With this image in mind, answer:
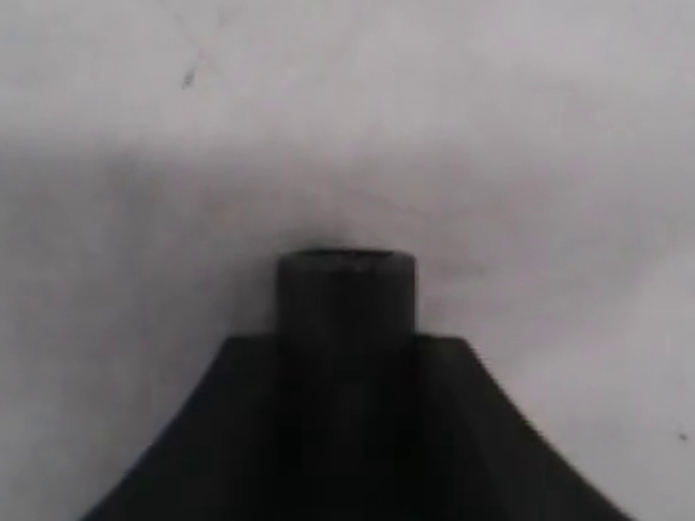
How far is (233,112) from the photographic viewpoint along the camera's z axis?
0.374ft

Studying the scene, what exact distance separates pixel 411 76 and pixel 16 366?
0.199 feet

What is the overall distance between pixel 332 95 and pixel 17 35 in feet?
0.127

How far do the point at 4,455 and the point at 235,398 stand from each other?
31mm

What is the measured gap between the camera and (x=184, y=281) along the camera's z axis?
0.379ft

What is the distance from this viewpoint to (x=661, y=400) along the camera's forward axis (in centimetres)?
14.8

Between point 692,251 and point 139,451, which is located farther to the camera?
point 692,251

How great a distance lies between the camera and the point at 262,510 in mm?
104

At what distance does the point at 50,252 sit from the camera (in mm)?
109

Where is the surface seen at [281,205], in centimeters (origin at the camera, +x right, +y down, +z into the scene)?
(-0.8, -0.7, 11.8)

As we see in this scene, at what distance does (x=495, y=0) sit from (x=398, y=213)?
0.032 m

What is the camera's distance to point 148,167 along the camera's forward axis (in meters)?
0.111

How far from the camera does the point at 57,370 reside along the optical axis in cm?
11.2

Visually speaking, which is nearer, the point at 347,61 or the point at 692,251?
the point at 347,61

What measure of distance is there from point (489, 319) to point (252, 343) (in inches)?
1.45

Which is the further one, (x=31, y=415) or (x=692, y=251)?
(x=692, y=251)

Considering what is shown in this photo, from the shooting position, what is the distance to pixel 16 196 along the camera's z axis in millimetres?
106

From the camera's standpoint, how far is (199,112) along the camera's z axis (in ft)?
0.369

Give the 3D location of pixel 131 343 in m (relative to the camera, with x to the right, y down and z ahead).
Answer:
(-0.026, 0.010, 0.115)

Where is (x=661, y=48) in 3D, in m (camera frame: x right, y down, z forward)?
(0.047, -0.031, 0.137)

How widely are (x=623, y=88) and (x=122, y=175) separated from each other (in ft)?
0.241
